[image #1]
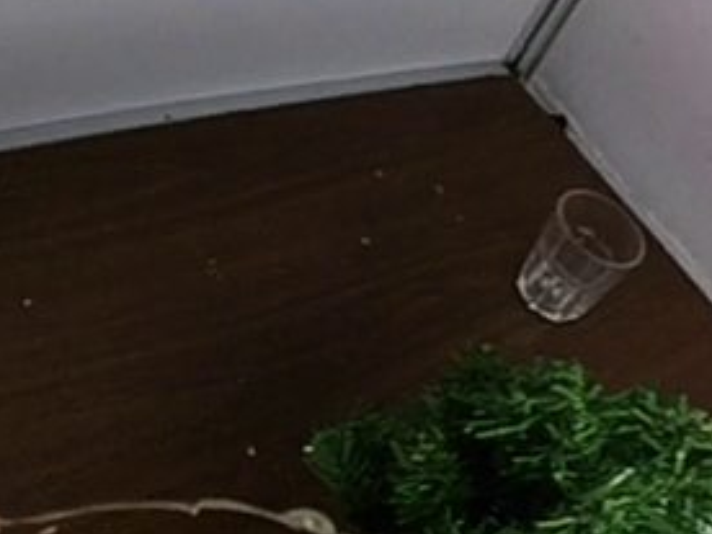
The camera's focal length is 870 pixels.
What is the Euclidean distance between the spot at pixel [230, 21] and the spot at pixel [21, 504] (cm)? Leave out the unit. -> 43
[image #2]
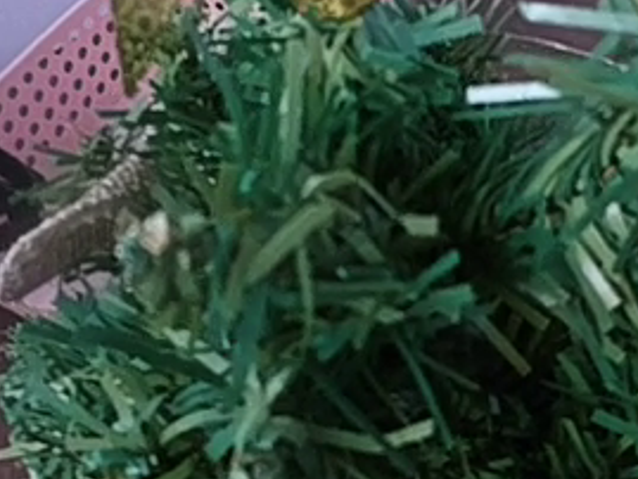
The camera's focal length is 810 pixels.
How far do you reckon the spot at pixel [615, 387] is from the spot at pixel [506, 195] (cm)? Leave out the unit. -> 3
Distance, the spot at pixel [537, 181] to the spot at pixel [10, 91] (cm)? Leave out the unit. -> 47
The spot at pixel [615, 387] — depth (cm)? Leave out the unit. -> 9
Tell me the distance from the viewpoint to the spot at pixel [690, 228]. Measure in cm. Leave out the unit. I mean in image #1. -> 90
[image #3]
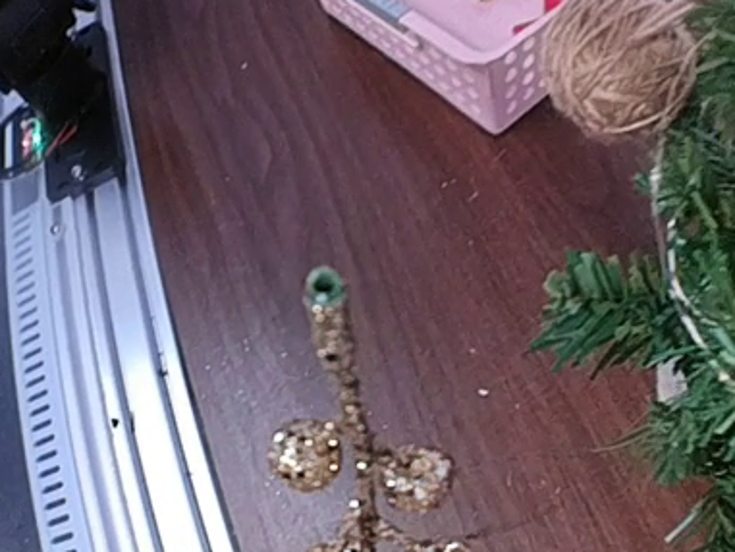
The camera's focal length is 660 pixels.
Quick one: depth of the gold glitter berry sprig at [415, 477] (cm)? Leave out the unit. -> 8
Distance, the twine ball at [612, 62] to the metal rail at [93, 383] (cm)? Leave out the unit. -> 35
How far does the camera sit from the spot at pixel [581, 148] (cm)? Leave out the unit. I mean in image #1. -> 99
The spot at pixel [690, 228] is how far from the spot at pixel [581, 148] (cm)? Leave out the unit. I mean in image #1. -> 17
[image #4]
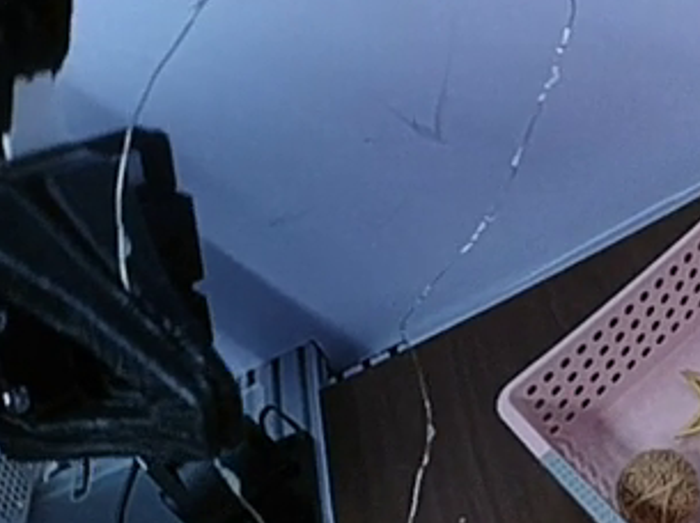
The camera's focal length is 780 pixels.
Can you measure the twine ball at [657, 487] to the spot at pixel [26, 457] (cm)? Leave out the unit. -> 38
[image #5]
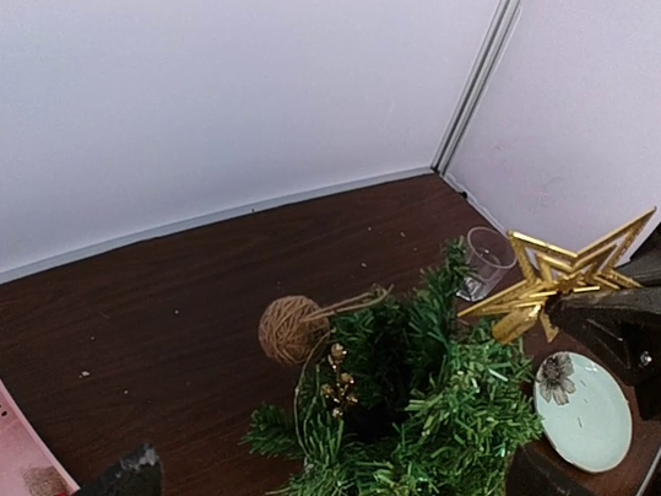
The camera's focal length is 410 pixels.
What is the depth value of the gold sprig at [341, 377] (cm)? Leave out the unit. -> 24
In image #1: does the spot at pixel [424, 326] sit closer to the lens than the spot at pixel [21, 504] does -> No.
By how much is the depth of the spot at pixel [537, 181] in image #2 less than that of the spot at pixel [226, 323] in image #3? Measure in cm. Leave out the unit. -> 30
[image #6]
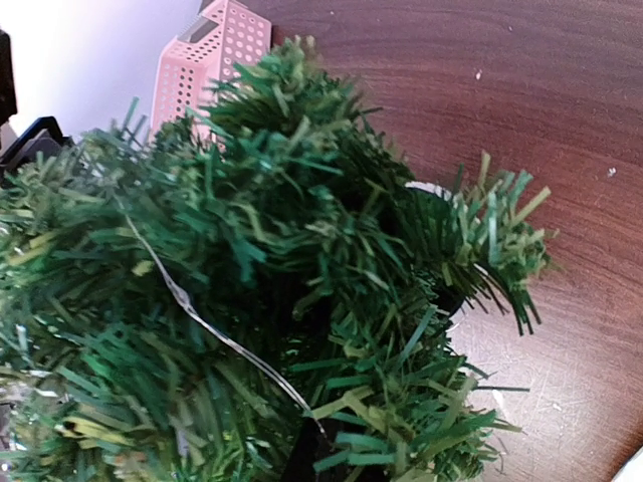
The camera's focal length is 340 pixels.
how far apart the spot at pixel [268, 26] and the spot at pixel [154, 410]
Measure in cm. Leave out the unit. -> 46
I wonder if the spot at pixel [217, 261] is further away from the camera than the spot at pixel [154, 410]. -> Yes.
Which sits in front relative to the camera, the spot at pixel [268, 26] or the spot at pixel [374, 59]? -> spot at pixel [374, 59]
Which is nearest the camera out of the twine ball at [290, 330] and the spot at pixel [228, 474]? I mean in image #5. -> twine ball at [290, 330]
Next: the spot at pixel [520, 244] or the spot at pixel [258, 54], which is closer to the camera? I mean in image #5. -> spot at pixel [520, 244]
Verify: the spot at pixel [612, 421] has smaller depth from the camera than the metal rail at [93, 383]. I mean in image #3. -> Yes.
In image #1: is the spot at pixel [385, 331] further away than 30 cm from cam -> Yes.
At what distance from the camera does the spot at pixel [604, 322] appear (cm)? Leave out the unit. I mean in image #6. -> 18
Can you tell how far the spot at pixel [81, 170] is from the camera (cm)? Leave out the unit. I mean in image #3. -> 46
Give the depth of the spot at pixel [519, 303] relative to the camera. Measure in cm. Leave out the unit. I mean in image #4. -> 68
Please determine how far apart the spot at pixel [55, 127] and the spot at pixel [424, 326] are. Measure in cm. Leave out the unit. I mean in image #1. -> 34
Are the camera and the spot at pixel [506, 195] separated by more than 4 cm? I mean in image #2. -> Yes.
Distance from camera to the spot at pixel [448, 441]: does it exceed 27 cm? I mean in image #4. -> Yes.
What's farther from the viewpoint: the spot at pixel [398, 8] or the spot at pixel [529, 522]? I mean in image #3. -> spot at pixel [398, 8]
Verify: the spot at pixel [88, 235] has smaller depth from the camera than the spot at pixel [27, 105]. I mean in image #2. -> Yes.
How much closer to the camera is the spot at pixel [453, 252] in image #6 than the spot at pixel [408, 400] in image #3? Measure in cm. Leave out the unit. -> 24
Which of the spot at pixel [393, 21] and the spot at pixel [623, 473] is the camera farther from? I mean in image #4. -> spot at pixel [393, 21]
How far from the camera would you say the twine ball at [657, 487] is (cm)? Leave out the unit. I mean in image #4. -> 43
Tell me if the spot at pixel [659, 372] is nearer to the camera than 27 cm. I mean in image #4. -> No.
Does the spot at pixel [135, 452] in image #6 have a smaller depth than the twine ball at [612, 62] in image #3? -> Yes.
